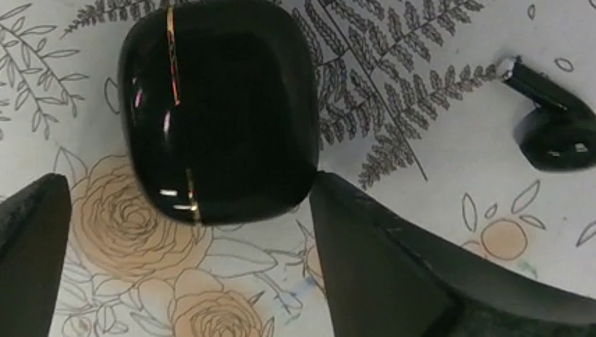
Tell me the distance from the viewpoint to the charging case at (219, 109). (Unit: cm) -> approx. 12.6 cm
Tell me the distance from the viewpoint to pixel (100, 22). (Unit: cm) -> approx. 14.0 cm
Tell me the distance from the viewpoint to pixel (194, 2). (Unit: cm) -> approx. 12.9 cm
Tell me the distance from the viewpoint to pixel (229, 286). (Unit: cm) -> approx. 17.3 cm
Tell me the distance from the viewpoint to pixel (231, 41). (Unit: cm) -> approx. 12.5 cm
Tell me the distance from the viewpoint to pixel (347, 170). (Unit: cm) -> approx. 16.2 cm
What is the depth value of pixel (499, 142), in cm? -> approx. 16.2 cm
